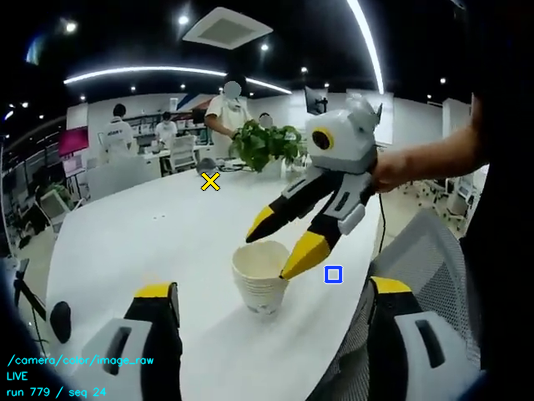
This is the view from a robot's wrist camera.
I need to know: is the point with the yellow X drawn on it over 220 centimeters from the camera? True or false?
False.
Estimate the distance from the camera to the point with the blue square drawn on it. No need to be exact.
31 centimeters.
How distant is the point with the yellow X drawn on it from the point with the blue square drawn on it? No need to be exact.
77 centimeters.
